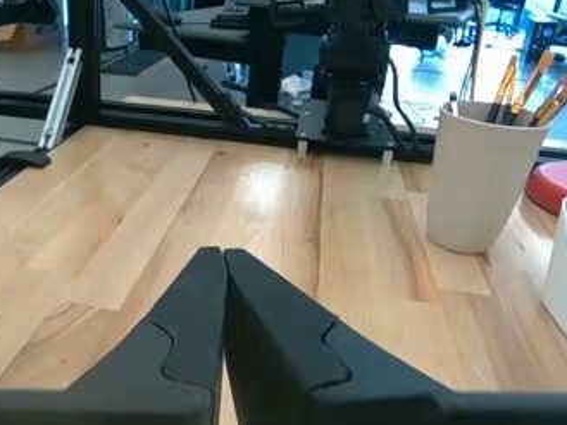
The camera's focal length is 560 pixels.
Query: the depth at point <443, 159> (mm)? A rough figure will do. Digits only.
Result: 518
Query: the depth at point <69, 277> (mm)? A rough figure will do. Digits only.
Result: 417
Query: the depth at point <455, 219> (mm)? A rough figure will do. Digits only.
Result: 528
